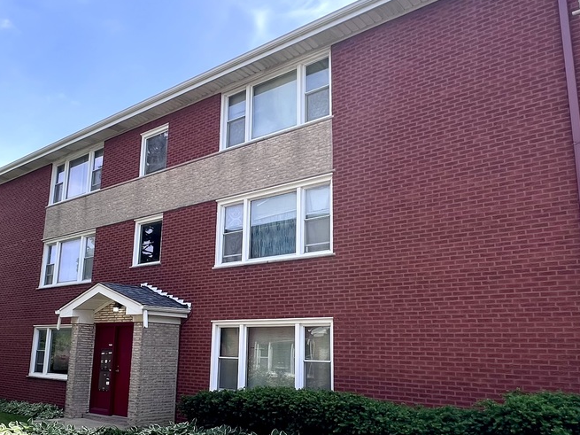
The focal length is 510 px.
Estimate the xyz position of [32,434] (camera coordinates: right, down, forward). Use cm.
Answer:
(-513, 432, 943)

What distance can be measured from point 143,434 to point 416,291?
19.9 feet

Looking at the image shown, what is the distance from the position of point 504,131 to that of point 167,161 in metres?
8.68

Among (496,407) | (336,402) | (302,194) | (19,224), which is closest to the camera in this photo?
(496,407)

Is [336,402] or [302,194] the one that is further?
[302,194]

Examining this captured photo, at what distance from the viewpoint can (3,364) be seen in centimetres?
1680

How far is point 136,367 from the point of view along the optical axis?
11.3m

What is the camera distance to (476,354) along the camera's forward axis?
27.6 ft

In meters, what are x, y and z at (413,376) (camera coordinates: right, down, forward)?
(2.10, 2.81, 8.91)

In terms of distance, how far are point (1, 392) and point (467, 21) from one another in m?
17.6

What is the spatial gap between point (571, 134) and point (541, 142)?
0.42 m

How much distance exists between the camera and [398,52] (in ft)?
35.5

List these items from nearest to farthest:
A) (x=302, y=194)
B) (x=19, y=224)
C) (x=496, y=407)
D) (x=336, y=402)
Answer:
(x=496, y=407), (x=336, y=402), (x=302, y=194), (x=19, y=224)

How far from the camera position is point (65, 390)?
14655 mm

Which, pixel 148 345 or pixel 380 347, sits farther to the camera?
pixel 148 345

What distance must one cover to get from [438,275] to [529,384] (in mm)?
2189

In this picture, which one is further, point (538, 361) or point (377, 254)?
point (377, 254)

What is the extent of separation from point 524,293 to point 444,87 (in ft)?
13.3

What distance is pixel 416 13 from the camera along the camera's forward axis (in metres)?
10.8

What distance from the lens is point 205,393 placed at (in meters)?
10.3

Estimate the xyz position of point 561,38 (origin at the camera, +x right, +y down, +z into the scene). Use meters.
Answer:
(4.35, -2.85, 8.99)

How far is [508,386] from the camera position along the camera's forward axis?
26.3 feet

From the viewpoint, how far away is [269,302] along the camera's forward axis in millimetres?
11030
